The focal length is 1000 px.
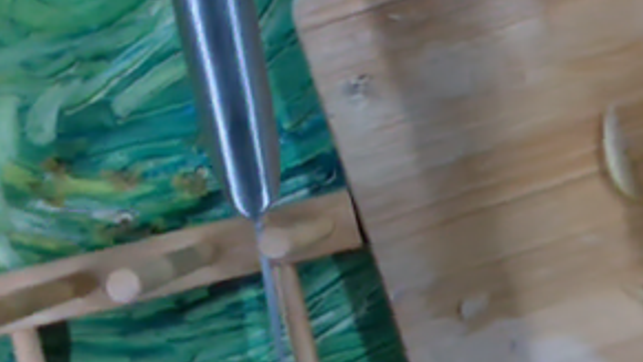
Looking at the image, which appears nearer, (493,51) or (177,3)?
(177,3)

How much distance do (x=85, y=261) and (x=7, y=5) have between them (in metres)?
0.10

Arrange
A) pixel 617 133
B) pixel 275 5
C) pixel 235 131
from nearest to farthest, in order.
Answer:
1. pixel 235 131
2. pixel 617 133
3. pixel 275 5

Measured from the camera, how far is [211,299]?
0.38m

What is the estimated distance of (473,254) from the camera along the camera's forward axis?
0.35m

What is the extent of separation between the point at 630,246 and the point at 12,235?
0.734ft

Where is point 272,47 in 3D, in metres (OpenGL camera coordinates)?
(-0.018, 0.049, -0.370)

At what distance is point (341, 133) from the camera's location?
0.35 meters

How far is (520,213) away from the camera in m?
0.35

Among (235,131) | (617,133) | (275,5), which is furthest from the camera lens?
(275,5)

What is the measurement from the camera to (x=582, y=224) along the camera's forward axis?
0.35 meters

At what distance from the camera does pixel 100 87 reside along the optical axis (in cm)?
37.6

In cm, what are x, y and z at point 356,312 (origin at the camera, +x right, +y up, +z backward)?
(1.3, -4.9, -37.1)

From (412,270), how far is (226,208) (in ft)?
0.24

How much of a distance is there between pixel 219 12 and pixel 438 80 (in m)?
0.10

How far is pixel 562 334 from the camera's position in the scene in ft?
1.14

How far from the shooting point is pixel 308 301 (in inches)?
14.69

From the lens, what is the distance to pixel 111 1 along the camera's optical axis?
375 mm

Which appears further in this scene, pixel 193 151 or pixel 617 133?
pixel 193 151

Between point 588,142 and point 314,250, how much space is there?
10.5 centimetres

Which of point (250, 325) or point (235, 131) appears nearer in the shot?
point (235, 131)

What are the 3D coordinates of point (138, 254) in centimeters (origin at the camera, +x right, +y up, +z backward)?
(-6.4, -2.6, -36.9)
